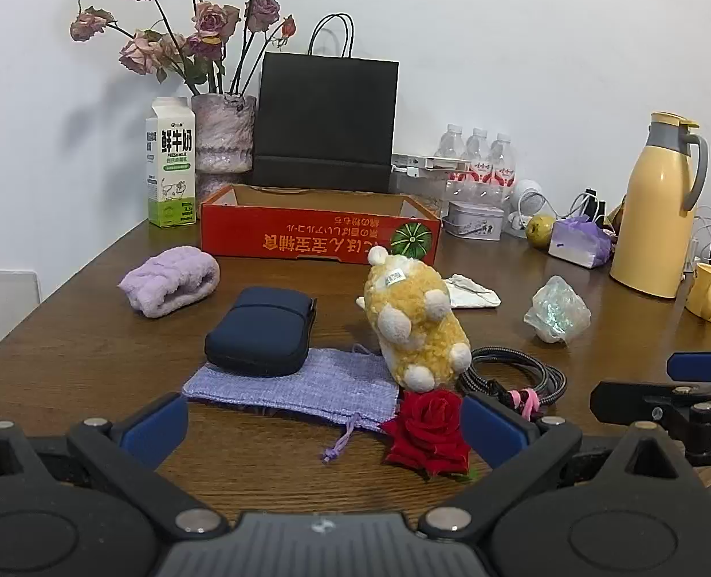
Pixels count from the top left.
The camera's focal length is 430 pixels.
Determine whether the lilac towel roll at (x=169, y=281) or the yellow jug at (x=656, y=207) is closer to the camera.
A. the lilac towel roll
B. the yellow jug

A

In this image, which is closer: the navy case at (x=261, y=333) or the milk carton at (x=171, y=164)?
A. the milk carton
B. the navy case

B

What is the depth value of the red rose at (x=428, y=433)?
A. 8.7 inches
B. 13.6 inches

A

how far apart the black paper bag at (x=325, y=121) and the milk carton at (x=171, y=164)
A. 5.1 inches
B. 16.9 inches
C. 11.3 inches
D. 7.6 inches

C

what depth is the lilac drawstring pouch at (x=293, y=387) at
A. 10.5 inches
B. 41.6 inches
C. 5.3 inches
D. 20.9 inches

A

